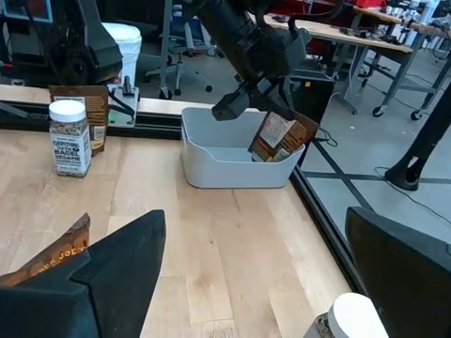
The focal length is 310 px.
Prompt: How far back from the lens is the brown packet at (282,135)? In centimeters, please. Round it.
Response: About 51 centimeters

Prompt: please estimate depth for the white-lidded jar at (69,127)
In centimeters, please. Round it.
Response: About 41 centimeters

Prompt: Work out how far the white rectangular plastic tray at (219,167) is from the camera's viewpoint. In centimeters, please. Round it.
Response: About 47 centimeters

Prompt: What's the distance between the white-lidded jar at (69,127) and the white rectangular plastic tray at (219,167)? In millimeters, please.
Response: About 217 millimeters

